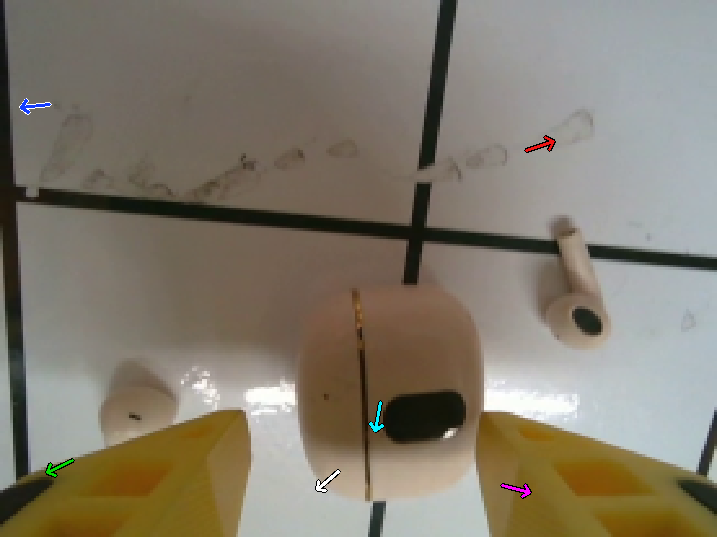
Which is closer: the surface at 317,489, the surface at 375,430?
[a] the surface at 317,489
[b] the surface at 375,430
[b] the surface at 375,430

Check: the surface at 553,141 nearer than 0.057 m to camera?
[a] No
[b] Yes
[a] No

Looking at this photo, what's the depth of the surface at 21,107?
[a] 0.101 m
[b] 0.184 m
[a] 0.101 m

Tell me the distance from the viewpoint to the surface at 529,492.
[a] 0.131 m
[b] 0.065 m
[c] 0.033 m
[b] 0.065 m

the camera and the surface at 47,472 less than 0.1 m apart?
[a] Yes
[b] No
[a] Yes

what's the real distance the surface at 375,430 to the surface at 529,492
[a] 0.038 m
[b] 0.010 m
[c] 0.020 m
[a] 0.038 m

